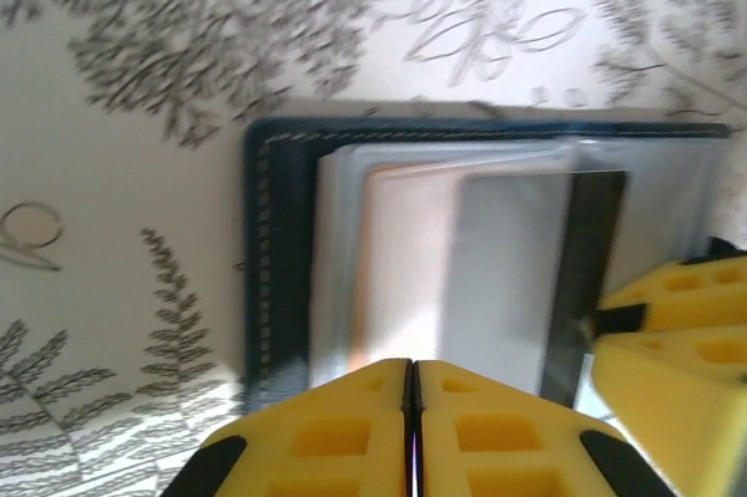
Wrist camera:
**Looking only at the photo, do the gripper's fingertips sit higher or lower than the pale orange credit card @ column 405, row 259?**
The gripper's fingertips are lower in the photo.

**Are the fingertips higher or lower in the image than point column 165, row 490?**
The fingertips are higher in the image.

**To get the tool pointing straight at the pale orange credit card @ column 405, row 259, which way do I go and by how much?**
Move 0.1 cm to the left and 1.5 cm up.

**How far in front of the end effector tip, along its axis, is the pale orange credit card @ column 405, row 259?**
Something like 2.0 cm.

